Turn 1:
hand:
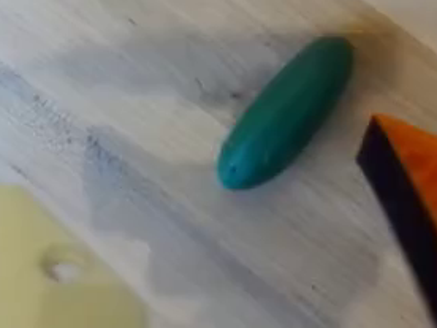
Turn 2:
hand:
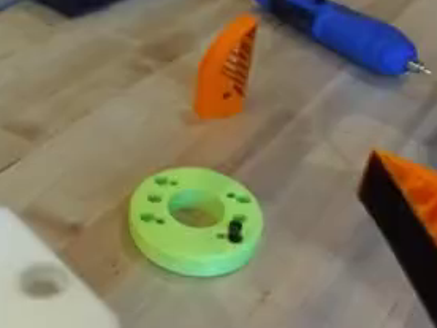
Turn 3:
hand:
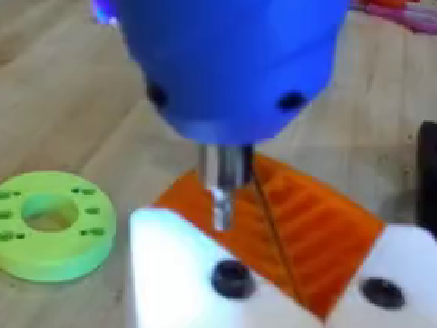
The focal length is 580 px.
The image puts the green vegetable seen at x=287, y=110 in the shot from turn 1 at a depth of 11 inches.
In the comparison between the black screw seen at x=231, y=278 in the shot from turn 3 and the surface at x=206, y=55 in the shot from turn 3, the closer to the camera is the surface at x=206, y=55 in the shot from turn 3.
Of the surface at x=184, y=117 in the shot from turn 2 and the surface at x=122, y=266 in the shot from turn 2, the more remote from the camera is the surface at x=184, y=117 in the shot from turn 2.
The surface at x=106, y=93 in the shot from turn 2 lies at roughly 21 inches from the camera.
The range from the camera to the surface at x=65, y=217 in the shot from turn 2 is 15 inches.
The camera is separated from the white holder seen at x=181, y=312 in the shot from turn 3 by 4 inches.
